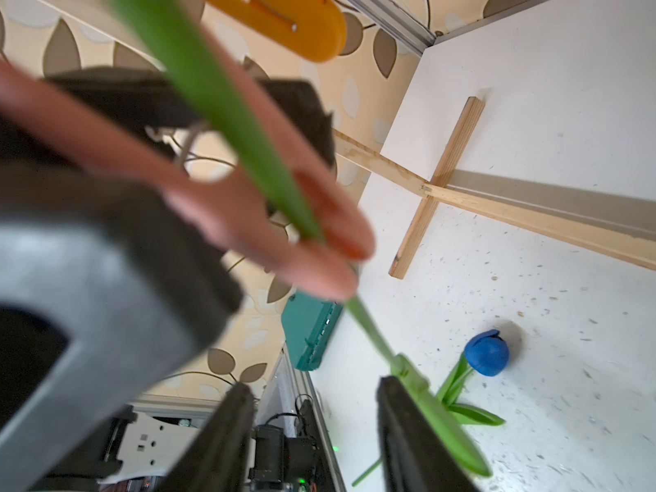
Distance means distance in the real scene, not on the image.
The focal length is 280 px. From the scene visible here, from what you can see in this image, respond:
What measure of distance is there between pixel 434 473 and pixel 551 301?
0.922 ft

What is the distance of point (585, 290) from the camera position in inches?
10.09

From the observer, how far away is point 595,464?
0.225m

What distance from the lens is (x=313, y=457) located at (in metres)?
0.500

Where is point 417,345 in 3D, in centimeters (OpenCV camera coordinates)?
(12.3, 12.9, 39.7)

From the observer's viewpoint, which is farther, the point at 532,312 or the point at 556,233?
the point at 532,312

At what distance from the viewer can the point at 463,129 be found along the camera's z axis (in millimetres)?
407

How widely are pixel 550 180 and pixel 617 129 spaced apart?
0.059 metres

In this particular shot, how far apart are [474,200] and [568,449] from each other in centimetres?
22.3

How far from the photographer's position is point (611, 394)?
22.7cm

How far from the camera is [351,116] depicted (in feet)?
2.061

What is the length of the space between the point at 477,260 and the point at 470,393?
0.467 ft

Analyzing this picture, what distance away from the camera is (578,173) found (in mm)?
284

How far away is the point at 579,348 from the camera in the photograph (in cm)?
25.0

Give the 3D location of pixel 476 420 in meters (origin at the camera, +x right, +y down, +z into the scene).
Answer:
(0.152, 0.168, 0.299)

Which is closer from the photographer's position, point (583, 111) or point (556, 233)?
point (556, 233)

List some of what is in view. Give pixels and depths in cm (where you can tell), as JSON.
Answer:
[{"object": "pink clothespin", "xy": [251, 204]}, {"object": "blue flower", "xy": [486, 354], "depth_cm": 28.6}, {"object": "green stem", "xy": [209, 85]}]

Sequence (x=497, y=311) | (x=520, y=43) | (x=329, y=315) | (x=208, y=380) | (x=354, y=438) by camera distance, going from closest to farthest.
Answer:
(x=497, y=311), (x=520, y=43), (x=354, y=438), (x=329, y=315), (x=208, y=380)
